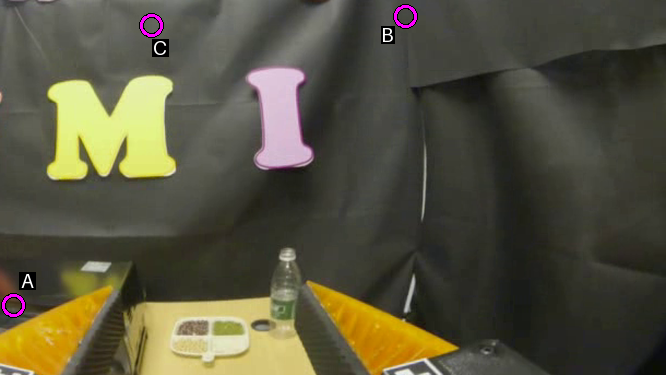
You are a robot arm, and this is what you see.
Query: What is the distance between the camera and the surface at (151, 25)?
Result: approx. 80 cm
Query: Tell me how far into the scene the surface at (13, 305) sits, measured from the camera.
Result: approx. 34 cm
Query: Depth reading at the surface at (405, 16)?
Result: approx. 104 cm
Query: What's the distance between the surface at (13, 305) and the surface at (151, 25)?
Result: approx. 89 cm
